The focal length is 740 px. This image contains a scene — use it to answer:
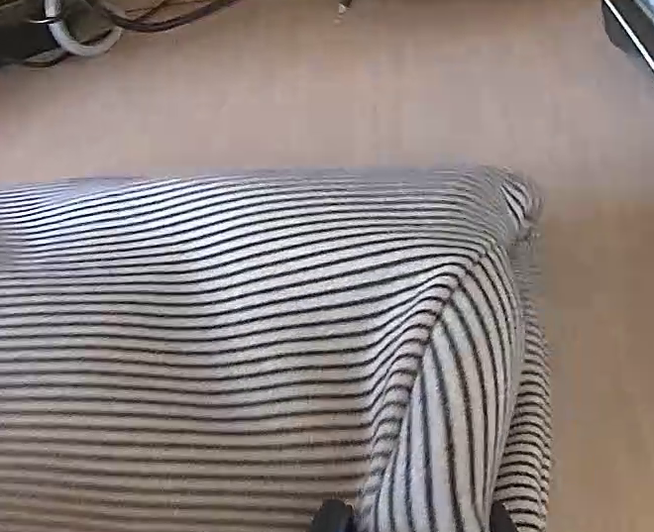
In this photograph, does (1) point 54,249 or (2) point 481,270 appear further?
(1) point 54,249

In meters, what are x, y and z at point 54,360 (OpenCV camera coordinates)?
(-0.064, 0.020, 0.162)

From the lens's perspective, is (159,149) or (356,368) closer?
(356,368)

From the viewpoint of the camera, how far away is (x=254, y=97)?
0.398 metres

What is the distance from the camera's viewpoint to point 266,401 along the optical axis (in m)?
0.148

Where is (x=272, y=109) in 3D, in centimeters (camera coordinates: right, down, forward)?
(-3.0, -8.3, 38.6)

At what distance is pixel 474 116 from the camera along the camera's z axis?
0.360 meters

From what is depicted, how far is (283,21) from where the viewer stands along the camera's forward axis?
1.564 feet

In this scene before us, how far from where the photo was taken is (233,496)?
5.41 inches

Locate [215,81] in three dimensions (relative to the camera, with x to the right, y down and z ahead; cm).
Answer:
(-6.6, -10.8, 42.0)

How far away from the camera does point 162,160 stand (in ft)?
1.175

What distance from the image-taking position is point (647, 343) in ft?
0.771

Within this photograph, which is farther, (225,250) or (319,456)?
(225,250)

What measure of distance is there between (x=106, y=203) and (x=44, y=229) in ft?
0.064

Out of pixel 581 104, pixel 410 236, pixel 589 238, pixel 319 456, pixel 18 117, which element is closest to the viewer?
pixel 319 456

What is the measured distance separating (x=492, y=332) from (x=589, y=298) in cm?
12.8

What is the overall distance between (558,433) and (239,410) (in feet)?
0.366

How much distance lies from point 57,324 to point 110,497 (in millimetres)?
48

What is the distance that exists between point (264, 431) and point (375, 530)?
32 millimetres

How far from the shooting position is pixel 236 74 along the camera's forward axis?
42.3 cm

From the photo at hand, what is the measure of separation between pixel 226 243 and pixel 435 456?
0.257 feet

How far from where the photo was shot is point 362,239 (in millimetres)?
169

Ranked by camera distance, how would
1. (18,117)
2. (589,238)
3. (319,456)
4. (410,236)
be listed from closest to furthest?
(319,456)
(410,236)
(589,238)
(18,117)
